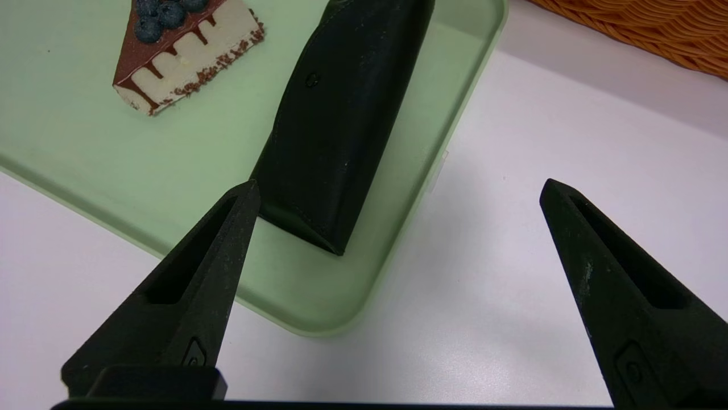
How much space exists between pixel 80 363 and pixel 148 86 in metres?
0.21

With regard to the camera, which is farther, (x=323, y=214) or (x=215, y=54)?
(x=215, y=54)

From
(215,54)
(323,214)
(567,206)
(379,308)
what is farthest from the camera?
(215,54)

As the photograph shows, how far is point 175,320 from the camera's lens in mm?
68

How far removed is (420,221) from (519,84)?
118 millimetres

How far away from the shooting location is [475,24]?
25.9cm

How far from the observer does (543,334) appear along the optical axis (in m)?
0.21

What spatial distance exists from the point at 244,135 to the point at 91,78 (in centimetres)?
12.4

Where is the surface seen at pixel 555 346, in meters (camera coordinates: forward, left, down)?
(0.208, -0.107, 0.079)

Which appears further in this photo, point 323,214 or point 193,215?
point 193,215

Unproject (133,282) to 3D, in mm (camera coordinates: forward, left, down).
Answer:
(226, 144, 46)

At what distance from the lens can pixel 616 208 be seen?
0.23m

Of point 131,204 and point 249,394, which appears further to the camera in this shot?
point 131,204

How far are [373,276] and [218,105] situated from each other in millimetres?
156

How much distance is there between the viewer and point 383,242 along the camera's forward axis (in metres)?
0.22

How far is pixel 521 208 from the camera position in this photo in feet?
0.75

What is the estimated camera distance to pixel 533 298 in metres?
0.21

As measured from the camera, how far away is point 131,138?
248mm

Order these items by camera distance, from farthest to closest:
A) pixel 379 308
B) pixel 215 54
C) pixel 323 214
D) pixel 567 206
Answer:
pixel 215 54 → pixel 379 308 → pixel 323 214 → pixel 567 206

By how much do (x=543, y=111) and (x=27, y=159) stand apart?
34.8cm

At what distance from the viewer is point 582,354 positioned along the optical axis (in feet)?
0.68

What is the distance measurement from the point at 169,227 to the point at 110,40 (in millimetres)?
153

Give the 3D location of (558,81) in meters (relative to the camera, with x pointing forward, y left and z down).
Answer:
(0.248, -0.130, -0.086)
